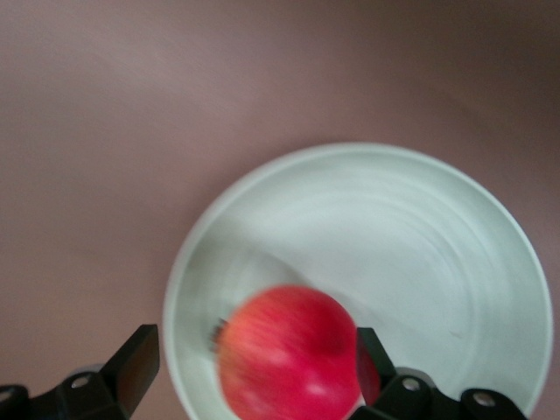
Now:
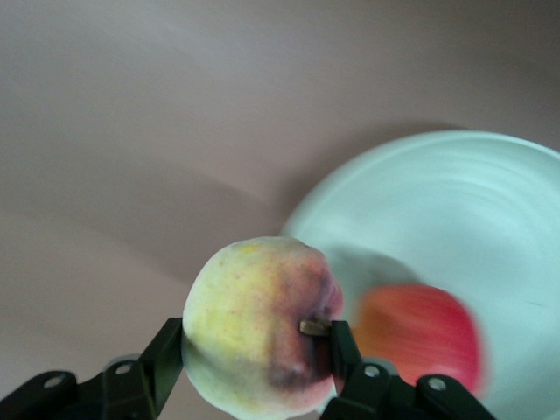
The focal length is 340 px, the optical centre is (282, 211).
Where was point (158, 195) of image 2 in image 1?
[55, 202]
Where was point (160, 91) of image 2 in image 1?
[65, 93]
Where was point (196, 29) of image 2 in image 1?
[105, 34]
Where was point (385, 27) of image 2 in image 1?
[291, 44]
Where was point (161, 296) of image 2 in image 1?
[50, 315]
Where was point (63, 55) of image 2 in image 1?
out of view
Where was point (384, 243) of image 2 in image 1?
[291, 264]
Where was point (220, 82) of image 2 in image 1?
[127, 88]
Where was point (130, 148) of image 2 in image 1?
[29, 150]
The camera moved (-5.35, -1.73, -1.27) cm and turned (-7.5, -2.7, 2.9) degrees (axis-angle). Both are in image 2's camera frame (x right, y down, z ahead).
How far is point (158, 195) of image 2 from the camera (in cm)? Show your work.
Same point in image 1: (55, 202)
Lens distortion: small
With the camera's turn undone = (55, 202) rotated by (7.5, 2.7, -2.9) degrees = (74, 169)
Shift in x = 74 - 158 = -84 px
Pixels from centre = 74 - 282 = -208 px
Depth = (focal length · move right - pixels from centre · move ahead) / shift = (340 · (-5.35) - (-208) · (-1.27)) / (-84) = (-1819 - 264.16) / (-84) = -2083.16 / (-84) = 24.8 cm
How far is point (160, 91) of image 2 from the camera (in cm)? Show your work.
Same point in image 1: (65, 93)
Lens distortion: small
With the camera's turn undone = (65, 93) rotated by (7.5, 2.7, -2.9) degrees = (69, 56)
Shift in x = 69 - 160 = -91 px
Pixels from centre = 69 - 282 = -213 px
Depth = (focal length · move right - pixels from centre · move ahead) / shift = (340 · (-5.35) - (-213) · (-1.27)) / (-91) = (-1819 - 270.51) / (-91) = -2089.51 / (-91) = 23.0 cm
